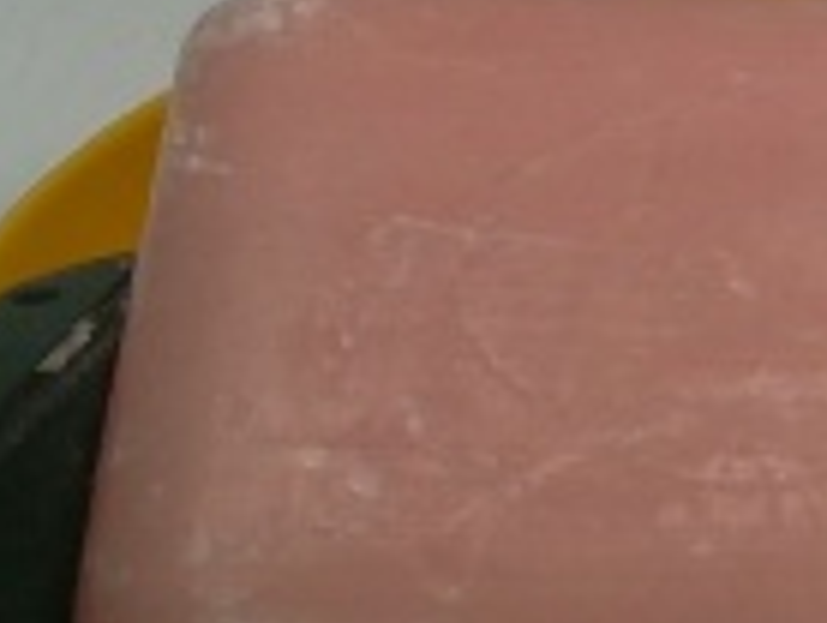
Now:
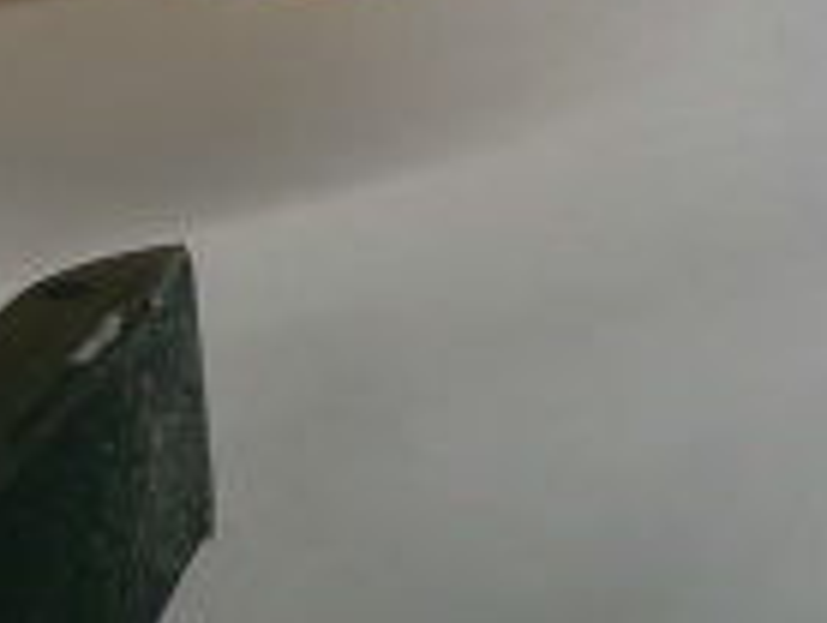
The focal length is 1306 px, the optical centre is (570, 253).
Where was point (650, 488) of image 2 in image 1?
out of view
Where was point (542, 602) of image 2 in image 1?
out of view
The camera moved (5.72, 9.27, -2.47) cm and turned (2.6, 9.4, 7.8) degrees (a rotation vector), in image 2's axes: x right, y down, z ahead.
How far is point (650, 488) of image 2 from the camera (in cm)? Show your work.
Same point in image 1: out of view, so can't triangulate
Depth by eye: about 14.6 cm
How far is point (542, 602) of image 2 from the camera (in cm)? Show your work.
Same point in image 1: out of view, so can't triangulate
Depth by eye: about 13.8 cm
